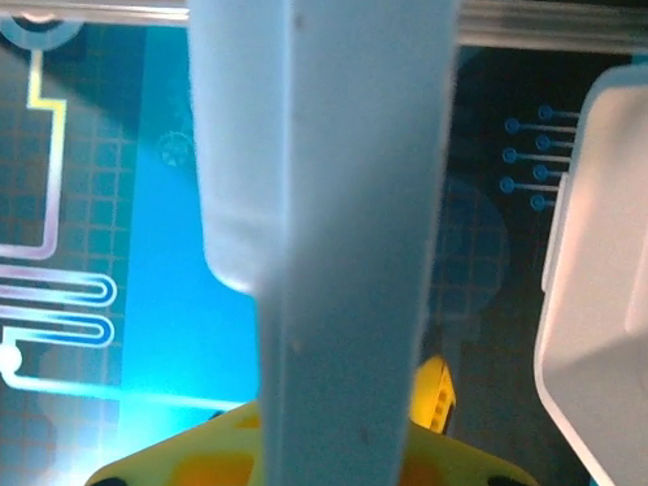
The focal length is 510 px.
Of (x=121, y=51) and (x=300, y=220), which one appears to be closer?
(x=300, y=220)

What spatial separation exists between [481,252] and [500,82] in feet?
0.690

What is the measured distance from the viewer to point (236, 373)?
646 mm

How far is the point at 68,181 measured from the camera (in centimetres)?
63.5

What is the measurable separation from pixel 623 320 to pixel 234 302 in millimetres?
422

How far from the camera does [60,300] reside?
0.641 metres

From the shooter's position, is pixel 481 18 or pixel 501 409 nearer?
pixel 481 18

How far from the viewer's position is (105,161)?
2.080ft

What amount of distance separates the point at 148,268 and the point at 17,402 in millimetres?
252

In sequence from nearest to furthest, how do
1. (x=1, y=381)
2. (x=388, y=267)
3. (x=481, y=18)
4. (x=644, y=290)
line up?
(x=388, y=267), (x=644, y=290), (x=481, y=18), (x=1, y=381)

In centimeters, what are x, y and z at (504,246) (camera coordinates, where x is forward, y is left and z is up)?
(63.8, -22.2, -0.4)

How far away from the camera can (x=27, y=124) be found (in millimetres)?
632

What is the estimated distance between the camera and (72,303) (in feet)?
2.105

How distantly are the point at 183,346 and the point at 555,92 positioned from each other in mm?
559

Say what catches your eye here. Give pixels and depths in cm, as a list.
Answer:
- lid (335,174): 4.7 cm
- bin (635,241): 38.0 cm

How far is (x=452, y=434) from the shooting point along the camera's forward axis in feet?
2.131

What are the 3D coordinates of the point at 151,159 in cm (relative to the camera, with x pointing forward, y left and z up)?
(63.4, 22.0, 10.7)

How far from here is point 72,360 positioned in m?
0.645
